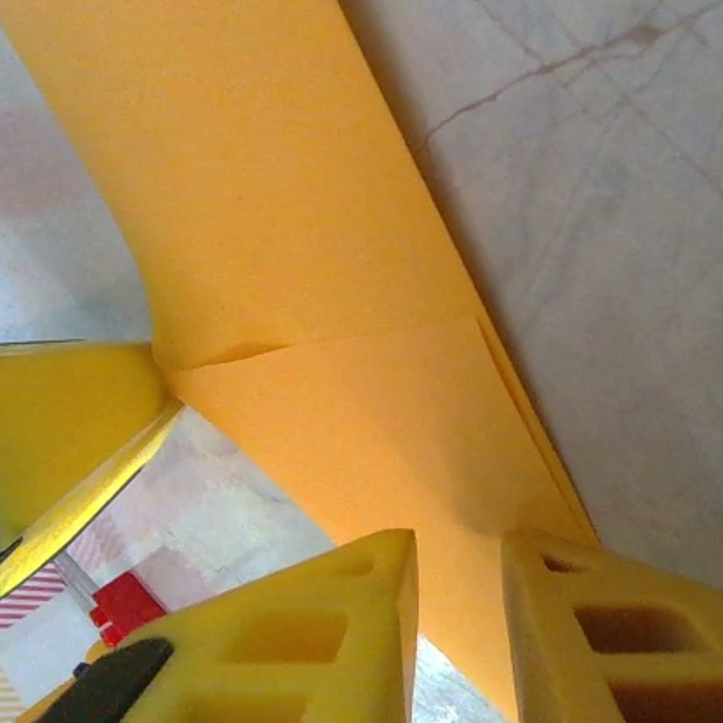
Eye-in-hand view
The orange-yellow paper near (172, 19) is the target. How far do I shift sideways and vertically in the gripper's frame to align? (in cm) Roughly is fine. left 4, then up 7
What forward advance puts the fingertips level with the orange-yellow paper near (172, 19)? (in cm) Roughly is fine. 3
